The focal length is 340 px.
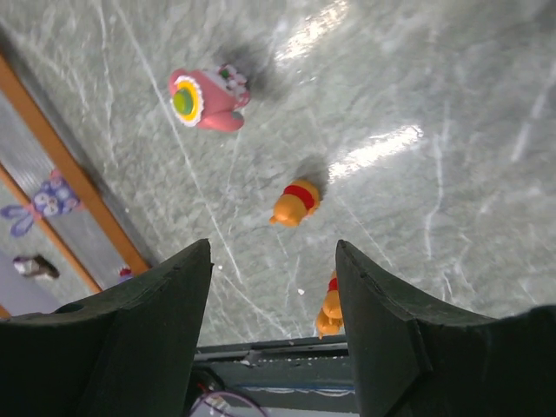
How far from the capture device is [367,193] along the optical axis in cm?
27.6

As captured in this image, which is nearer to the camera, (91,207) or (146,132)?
(146,132)

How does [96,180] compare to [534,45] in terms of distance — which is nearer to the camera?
[534,45]

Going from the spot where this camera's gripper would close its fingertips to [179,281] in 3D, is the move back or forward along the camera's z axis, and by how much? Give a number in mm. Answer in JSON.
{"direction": "back", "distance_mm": 44}

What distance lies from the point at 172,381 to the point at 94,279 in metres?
0.554

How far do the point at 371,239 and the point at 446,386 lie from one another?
0.251m

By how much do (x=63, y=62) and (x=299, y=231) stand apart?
0.287 meters

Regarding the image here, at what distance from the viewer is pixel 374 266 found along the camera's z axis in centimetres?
11.0

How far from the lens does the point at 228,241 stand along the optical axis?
38.6 cm

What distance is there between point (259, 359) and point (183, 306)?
457 millimetres

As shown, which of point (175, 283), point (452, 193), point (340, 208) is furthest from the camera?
point (340, 208)

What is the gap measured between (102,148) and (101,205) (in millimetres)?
77

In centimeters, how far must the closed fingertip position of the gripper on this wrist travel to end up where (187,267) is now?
4.5

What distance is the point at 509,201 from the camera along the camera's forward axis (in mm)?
232

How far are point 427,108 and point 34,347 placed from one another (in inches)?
9.10

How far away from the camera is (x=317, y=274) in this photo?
354mm

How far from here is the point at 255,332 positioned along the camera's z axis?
0.476 metres

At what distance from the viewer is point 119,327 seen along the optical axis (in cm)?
6.8

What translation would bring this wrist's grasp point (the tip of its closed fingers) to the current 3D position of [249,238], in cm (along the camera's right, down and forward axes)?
(-3.2, 1.6, 21.8)

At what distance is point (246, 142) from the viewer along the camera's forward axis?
298mm

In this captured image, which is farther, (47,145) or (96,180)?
(96,180)

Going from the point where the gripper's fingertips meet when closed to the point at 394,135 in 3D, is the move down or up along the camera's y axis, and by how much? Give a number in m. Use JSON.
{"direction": "up", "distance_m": 0.068}

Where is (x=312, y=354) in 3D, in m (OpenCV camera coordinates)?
(0.037, 0.196, 0.453)

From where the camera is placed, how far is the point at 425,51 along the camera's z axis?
20.4cm

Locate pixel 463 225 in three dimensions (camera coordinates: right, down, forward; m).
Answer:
(0.135, 0.014, 0.256)

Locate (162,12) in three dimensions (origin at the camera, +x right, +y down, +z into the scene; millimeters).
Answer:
(-95, -150, 261)

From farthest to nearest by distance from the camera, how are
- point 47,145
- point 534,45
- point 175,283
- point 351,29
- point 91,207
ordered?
point 91,207 → point 47,145 → point 351,29 → point 534,45 → point 175,283
